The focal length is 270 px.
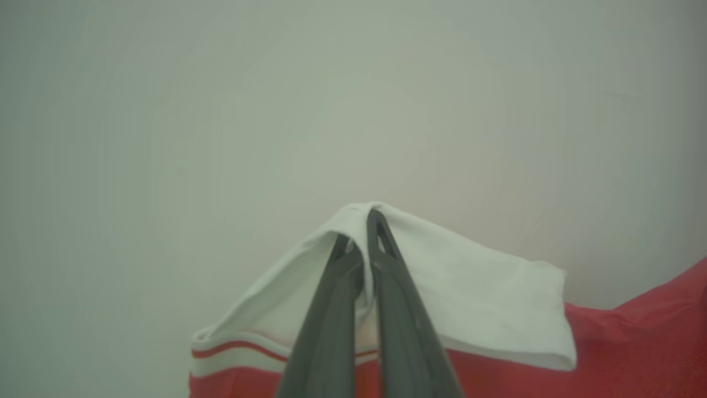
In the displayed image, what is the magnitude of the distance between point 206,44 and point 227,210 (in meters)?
0.152

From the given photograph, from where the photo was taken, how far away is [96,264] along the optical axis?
0.192 m

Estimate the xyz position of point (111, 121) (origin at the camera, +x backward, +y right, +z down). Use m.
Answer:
(-0.226, -0.215, -0.079)

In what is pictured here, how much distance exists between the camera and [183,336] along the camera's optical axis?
0.217 meters

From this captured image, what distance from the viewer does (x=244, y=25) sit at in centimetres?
23.8

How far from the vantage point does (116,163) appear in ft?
0.742

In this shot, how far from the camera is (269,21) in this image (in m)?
0.241

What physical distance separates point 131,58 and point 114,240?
0.160 metres

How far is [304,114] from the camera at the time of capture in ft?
0.850

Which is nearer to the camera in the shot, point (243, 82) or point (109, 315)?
point (109, 315)

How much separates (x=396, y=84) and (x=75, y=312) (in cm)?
33.7

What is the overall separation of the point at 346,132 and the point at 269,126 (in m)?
0.075

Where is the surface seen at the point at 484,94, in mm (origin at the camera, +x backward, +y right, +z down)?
(-283, 140, -126)

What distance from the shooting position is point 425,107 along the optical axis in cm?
27.7

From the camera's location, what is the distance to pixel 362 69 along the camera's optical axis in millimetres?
261

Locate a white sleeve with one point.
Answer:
(497,298)

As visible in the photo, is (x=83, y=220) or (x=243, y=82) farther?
(x=243, y=82)
